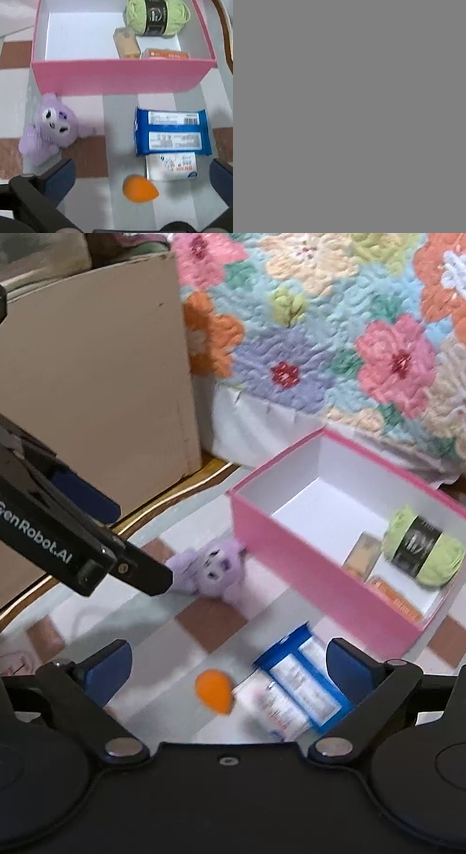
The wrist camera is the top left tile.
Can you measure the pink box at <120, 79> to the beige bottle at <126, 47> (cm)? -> 9
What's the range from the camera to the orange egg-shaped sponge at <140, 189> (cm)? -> 34
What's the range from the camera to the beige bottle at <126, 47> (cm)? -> 45
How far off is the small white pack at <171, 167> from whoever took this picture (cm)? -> 38
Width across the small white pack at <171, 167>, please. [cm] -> 4
